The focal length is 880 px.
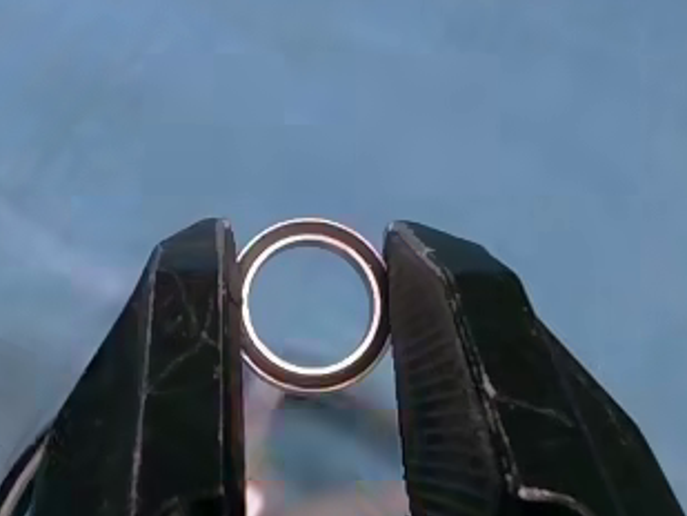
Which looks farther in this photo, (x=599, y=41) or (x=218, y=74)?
(x=599, y=41)

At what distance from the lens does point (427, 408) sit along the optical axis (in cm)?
8.3

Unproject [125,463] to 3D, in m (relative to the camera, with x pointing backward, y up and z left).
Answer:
(-0.064, -0.015, 0.016)

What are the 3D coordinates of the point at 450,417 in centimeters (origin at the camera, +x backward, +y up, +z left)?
(-7.7, -1.3, -0.8)

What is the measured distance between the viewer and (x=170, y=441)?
0.065 metres

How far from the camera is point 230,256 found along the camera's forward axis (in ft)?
0.287

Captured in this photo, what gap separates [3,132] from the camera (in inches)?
8.53

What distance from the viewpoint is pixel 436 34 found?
0.883 ft

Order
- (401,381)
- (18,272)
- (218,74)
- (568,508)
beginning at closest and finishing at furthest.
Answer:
(568,508)
(401,381)
(18,272)
(218,74)

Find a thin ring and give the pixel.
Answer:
(310,301)

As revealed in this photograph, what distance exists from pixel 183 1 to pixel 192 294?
19.6 cm

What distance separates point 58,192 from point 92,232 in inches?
0.59

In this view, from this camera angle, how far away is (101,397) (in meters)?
0.070

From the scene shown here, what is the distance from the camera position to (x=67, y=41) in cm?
23.7

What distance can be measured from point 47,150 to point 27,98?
0.018 m

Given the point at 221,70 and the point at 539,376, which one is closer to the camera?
the point at 539,376

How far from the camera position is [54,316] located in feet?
0.634

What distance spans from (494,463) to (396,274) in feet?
0.111
